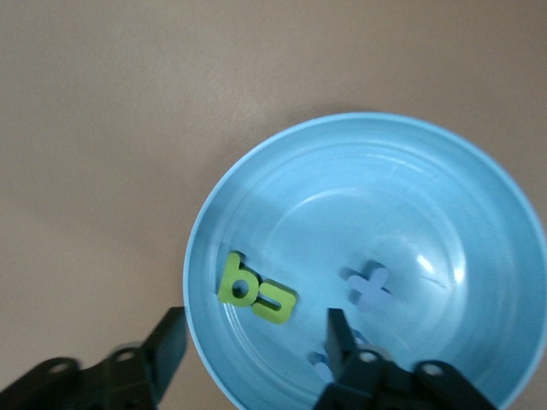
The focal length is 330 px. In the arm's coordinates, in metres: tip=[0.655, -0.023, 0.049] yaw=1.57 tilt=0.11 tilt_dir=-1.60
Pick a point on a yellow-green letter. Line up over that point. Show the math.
Yellow-green letter: pixel (255, 289)
Spot straight below the gripper: (266, 304)
Gap right in the image ≈ -0.007 m
Gap up in the image ≈ 0.009 m
Image right, in the arm's axes = (cos(yaw), sin(yaw)) = (cos(1.57), sin(1.57)) = (0.001, 1.000)
Image up, in the arm's axes = (-sin(yaw), cos(yaw)) = (-1.000, 0.001)
Move = gap right * image right + gap up * image up = -0.007 * (0.001, 1.000) + 0.009 * (-1.000, 0.001) = (-0.009, -0.007) m
Goal = tip + move = (0.655, -0.023) + (-0.009, -0.007) = (0.646, -0.030) m
Length of the move = sqrt((-0.009)^2 + (-0.007)^2) = 0.011 m
Lined up before moving (within 0.02 m)? 0.011 < 0.02, so yes
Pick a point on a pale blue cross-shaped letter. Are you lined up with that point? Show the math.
Pale blue cross-shaped letter: pixel (369, 286)
Spot straight below the gripper: (266, 304)
Gap right in the image ≈ 0.062 m
Gap up in the image ≈ 0.011 m
Image right, in the arm's axes = (cos(yaw), sin(yaw)) = (cos(1.57), sin(1.57)) = (0.001, 1.000)
Image up, in the arm's axes = (-sin(yaw), cos(yaw)) = (-1.000, 0.001)
Move = gap right * image right + gap up * image up = 0.062 * (0.001, 1.000) + 0.011 * (-1.000, 0.001) = (-0.011, 0.062) m
Goal = tip + move = (0.655, -0.023) + (-0.011, 0.062) = (0.644, 0.039) m
Length of the move = sqrt((-0.011)^2 + 0.062^2) = 0.063 m
Lined up (within 0.02 m)? 0.063 >= 0.02, so no
